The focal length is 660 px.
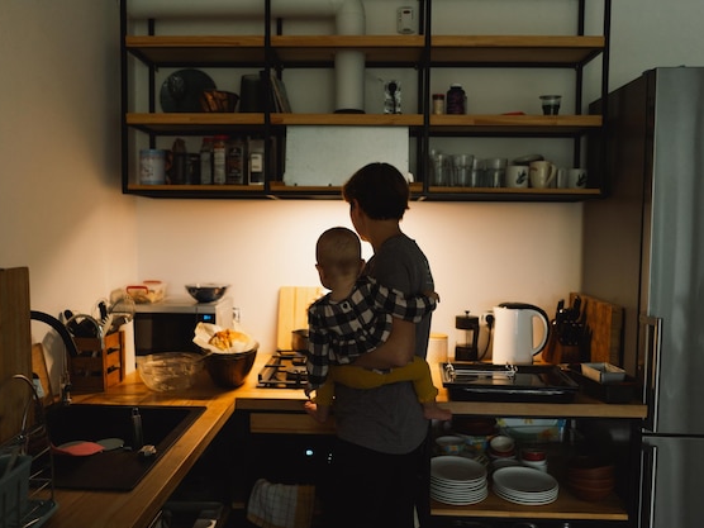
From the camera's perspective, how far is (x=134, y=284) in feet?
10.00

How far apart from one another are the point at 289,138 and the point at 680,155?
1424 millimetres

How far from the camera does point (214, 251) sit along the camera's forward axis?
305 centimetres

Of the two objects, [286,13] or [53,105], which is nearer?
[53,105]

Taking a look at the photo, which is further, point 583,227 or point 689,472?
point 583,227

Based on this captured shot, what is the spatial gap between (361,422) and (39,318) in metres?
0.97

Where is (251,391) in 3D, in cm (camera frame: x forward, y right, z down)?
(245, -37, 48)

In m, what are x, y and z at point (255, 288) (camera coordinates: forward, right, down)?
(3.06, -0.45, 0.11)

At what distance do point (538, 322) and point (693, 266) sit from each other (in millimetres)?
817

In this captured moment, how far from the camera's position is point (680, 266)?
2269 mm

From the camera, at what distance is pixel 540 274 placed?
300cm

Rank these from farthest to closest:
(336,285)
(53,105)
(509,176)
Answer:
(509,176), (53,105), (336,285)

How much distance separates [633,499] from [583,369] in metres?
0.48

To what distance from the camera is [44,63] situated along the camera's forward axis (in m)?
2.22

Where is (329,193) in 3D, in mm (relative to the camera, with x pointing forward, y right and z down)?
(2642, -89, -285)

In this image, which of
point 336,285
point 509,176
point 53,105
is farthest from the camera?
point 509,176

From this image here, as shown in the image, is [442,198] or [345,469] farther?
[442,198]

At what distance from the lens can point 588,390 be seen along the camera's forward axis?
242 cm

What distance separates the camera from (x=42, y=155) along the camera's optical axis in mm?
2201

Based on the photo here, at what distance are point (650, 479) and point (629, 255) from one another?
0.80 metres

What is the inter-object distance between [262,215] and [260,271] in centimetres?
26

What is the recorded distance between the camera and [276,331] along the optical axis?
10.1 feet

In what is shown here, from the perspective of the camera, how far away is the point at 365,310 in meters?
1.89
